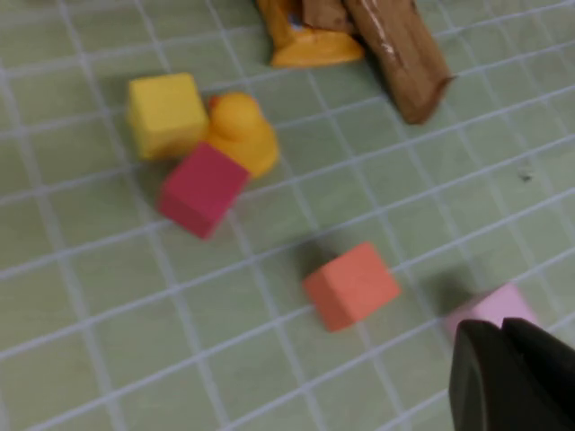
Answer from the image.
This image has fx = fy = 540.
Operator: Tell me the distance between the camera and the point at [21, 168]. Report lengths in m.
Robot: 0.307
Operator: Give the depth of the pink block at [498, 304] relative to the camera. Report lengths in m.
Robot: 0.341
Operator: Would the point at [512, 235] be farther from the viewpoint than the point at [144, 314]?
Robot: Yes
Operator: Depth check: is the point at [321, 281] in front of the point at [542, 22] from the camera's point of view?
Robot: Yes
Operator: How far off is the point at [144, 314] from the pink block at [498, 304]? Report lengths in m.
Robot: 0.214
